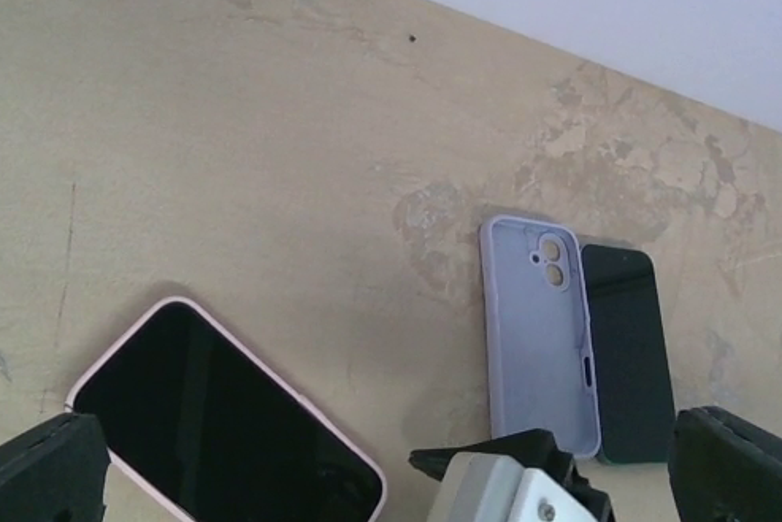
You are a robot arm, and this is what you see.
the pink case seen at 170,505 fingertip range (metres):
0.216
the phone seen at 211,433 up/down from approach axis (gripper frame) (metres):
0.139 down
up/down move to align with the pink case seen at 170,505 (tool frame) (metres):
0.155 down
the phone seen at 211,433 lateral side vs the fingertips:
left
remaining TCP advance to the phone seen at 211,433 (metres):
0.145
